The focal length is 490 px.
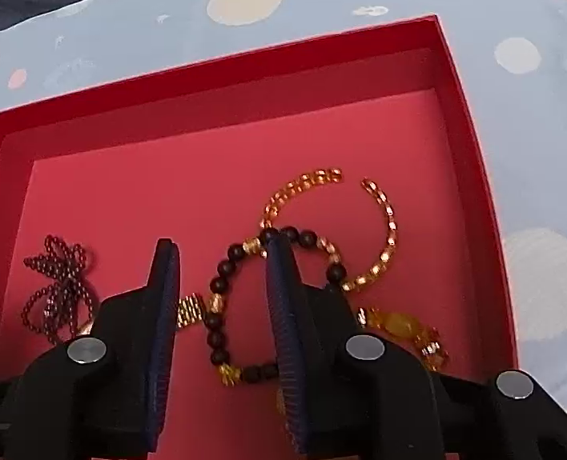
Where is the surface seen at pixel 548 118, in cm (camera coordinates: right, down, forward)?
(12.5, -4.5, 20.4)

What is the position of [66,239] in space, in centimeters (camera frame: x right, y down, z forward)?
(-11.5, 0.8, 24.8)

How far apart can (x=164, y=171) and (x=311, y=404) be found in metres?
0.193

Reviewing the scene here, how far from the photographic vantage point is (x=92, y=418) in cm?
6.9

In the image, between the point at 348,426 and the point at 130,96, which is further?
the point at 130,96

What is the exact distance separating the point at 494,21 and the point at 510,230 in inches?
4.61

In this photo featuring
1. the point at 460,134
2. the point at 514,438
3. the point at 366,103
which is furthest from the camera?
the point at 366,103

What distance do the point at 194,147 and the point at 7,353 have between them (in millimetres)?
150

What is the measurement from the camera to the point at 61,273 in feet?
0.772

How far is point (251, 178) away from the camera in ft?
0.767

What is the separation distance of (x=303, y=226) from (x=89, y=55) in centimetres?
20.5

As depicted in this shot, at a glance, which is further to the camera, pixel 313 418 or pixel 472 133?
pixel 472 133

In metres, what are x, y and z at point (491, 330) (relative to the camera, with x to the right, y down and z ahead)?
(0.072, 0.037, 0.160)

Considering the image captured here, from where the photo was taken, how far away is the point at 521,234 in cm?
19.1

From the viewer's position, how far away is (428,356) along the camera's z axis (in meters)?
0.179

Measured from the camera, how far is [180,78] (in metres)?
0.214

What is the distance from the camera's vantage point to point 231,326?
20.9 centimetres

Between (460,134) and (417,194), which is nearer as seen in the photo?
(460,134)

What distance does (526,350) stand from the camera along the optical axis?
174 mm

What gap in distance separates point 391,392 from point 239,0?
27.7cm

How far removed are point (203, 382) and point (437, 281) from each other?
10.4 centimetres

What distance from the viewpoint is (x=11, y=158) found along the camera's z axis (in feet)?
0.837

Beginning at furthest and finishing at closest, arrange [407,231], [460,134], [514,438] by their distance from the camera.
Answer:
[407,231] → [460,134] → [514,438]
